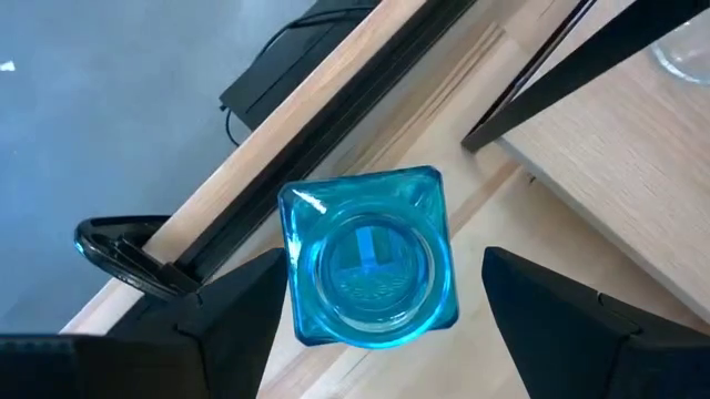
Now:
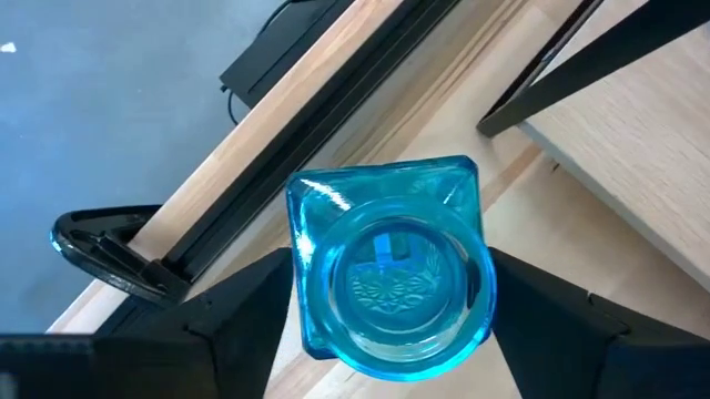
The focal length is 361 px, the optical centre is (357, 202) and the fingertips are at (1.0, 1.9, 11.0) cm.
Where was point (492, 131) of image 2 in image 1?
[474, 146]
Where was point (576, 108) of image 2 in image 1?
[544, 126]
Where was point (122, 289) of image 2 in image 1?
[139, 288]
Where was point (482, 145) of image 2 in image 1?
[465, 160]
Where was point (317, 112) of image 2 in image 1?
[318, 130]
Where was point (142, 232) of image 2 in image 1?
[155, 237]
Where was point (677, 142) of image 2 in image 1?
[633, 157]
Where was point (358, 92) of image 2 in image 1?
[354, 113]
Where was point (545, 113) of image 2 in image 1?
[519, 130]
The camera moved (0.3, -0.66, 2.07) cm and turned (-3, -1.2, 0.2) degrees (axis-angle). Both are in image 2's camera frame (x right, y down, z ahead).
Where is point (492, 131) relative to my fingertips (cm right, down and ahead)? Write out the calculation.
Same point in image 1: (474, 146)
Lens distortion: small
Corrected for the turn = (474, 146) rotated by (3, 1.2, -0.2) degrees = (483, 126)
Shift in x = 483 - 492 = -9 px, too small to triangulate
Depth ≈ 19.9 cm
Right of the camera = (x - centre x) × depth / focal length = (492 - 357) × 19.9 / 361 = 7.4 cm
Down from the camera = (y - centre y) × depth / focal length = (131 - 202) × 19.9 / 361 = -3.9 cm
Offset = (right, down, depth) - fingertips = (7.4, -3.9, 19.9) - (1.0, 1.9, 11.0) = (6.4, -5.8, 8.9) cm
Would the fingertips close on that exact spot? no
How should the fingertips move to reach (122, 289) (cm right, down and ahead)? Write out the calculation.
Same point in image 1: (139, 288)
Lens distortion: small
Corrected for the turn = (139, 288) rotated by (3, 1.2, -0.2) degrees = (152, 268)
Shift in x = 152 - 122 = 30 px
Pixels from centre = 152 - 357 = -205 px
Depth = (focal length × move right - pixels from centre × move ahead) / shift = (361 × 0.3 - (-205) × 2.07) / 30 = (108.3 - (-424.35)) / 30 = 532.65 / 30 = 17.8 cm
Right of the camera ≈ -11.8 cm
Down from the camera ≈ 4.3 cm
Offset = (right, down, depth) - fingertips = (-11.8, 4.3, 17.8) - (1.0, 1.9, 11.0) = (-12.8, 2.4, 6.8) cm
Would the fingertips close on that exact spot? no
